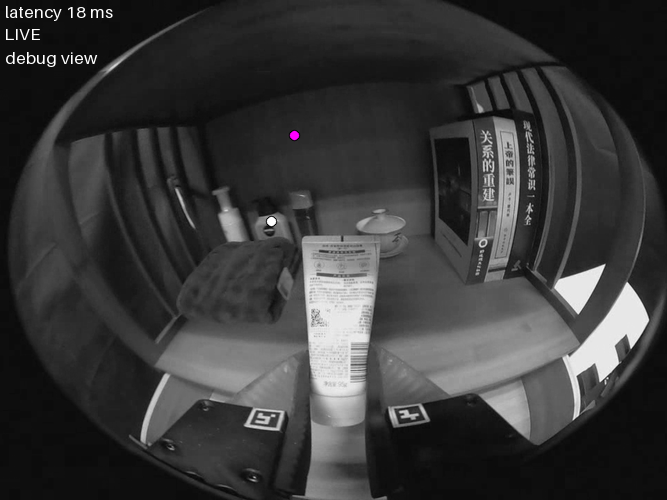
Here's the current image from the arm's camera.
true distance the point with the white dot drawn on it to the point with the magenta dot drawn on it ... 19.1 centimetres
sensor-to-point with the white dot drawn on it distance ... 40.1 centimetres
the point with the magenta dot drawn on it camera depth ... 37.0 centimetres
